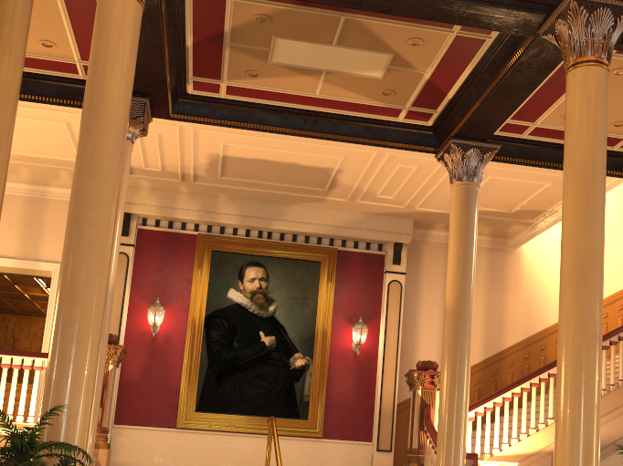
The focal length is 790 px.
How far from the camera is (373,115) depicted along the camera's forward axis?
1022cm

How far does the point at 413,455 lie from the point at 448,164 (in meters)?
3.80

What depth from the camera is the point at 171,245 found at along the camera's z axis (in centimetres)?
1421

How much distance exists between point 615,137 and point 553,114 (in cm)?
104

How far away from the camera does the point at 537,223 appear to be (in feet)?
46.8

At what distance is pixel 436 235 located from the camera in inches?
598

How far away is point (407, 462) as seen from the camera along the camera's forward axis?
10305mm

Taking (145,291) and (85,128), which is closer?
(85,128)

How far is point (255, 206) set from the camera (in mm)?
14201

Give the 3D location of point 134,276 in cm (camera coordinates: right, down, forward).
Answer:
(-306, 78, 1397)

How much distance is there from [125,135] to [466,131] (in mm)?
4806

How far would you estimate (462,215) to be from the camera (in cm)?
981

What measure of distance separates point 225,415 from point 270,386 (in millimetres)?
936

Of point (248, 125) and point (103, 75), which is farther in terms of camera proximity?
point (248, 125)

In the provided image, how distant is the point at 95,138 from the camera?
6089 millimetres

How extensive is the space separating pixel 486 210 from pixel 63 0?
26.4 ft

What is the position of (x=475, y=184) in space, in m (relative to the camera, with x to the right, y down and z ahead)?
(2.04, -0.59, 9.95)

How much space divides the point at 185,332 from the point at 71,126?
13.5ft

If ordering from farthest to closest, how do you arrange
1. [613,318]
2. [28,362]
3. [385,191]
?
[613,318] > [385,191] > [28,362]

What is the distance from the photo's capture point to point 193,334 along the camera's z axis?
1377cm

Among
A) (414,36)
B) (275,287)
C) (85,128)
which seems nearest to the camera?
(85,128)

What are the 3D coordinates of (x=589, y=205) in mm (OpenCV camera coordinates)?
(2289, -219, 6529)

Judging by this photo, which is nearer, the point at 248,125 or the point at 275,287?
the point at 248,125
